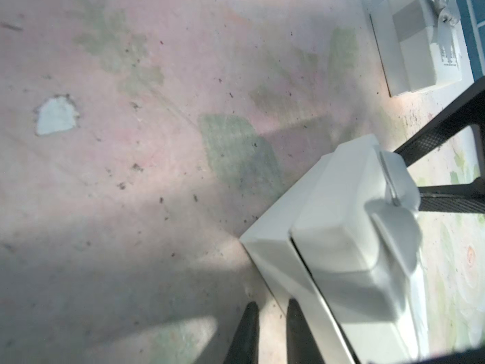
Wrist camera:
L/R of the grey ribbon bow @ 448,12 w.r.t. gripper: Right.
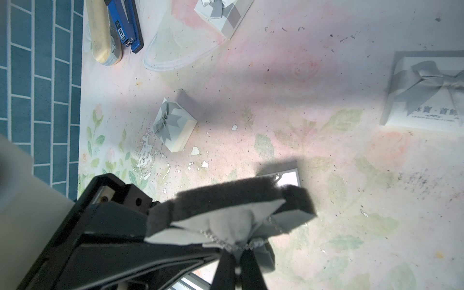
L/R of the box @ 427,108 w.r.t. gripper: Right.
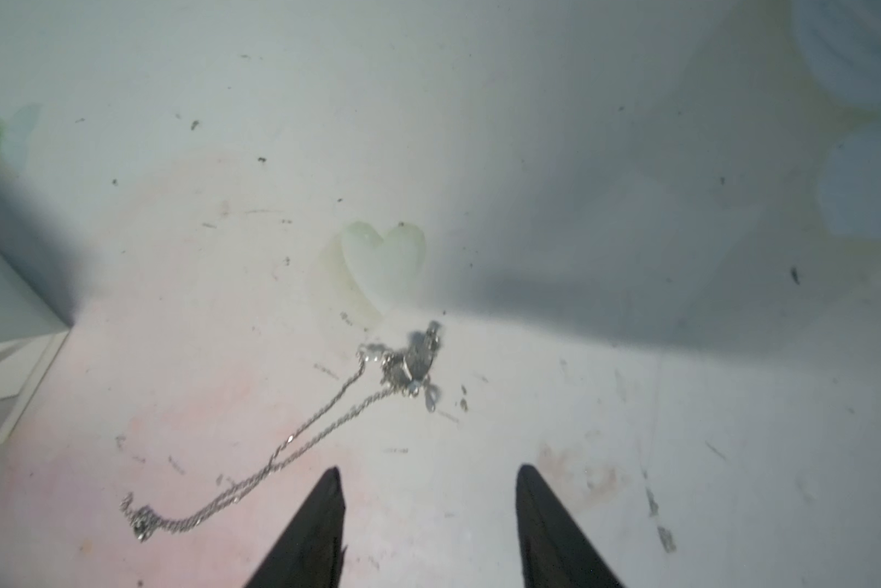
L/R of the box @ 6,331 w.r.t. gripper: Left.
